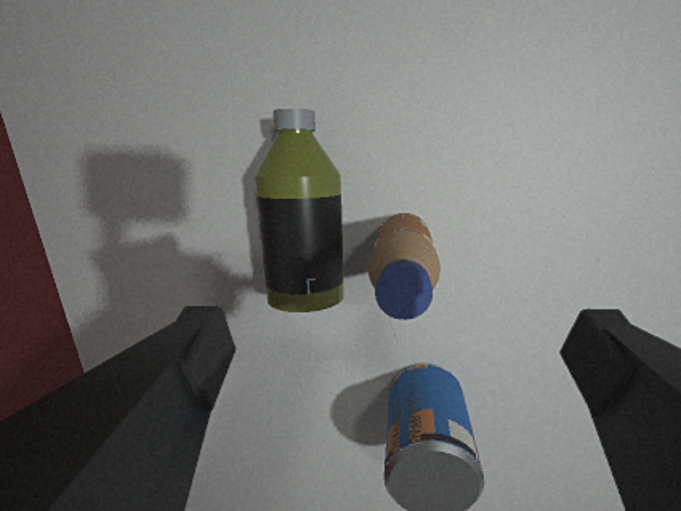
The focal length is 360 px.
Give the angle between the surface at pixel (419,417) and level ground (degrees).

90

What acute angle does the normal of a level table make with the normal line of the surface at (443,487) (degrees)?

0

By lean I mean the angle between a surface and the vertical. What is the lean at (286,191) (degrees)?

90

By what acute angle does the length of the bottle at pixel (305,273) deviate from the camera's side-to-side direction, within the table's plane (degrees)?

88

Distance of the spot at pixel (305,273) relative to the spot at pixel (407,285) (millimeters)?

106

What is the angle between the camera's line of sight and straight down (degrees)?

18

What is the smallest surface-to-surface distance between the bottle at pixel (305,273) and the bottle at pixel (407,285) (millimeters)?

27

